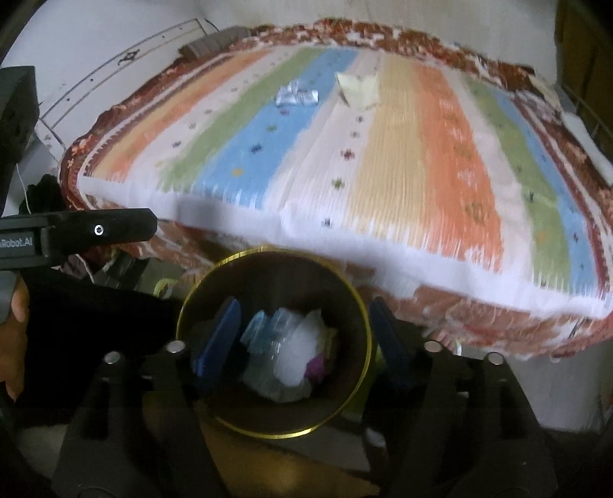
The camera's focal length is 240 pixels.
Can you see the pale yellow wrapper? Yep.
